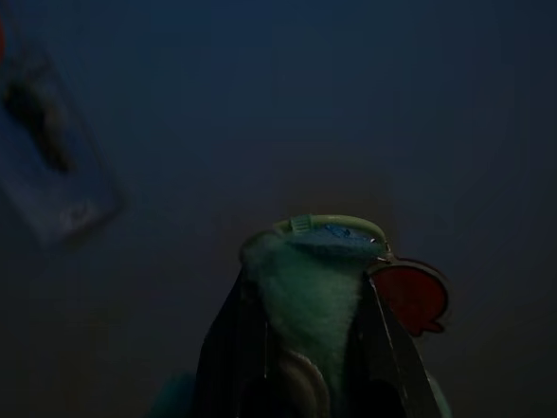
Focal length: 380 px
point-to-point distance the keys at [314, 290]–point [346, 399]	2 cm.
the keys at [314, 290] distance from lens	8 cm.
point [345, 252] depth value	8 cm.
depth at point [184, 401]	9 cm.
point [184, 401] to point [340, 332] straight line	4 cm.
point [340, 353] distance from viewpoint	7 cm.
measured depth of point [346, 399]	7 cm.
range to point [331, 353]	7 cm.
